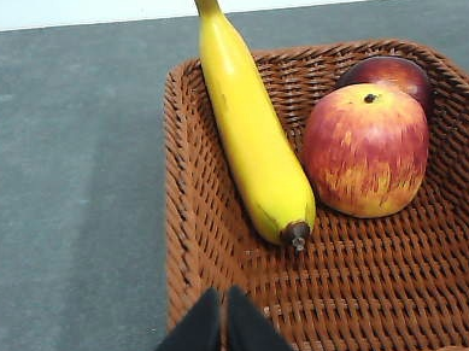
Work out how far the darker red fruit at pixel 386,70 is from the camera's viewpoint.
34.5cm
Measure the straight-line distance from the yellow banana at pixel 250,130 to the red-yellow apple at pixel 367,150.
7.0cm
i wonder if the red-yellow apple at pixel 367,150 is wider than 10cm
no
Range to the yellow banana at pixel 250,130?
32.3cm
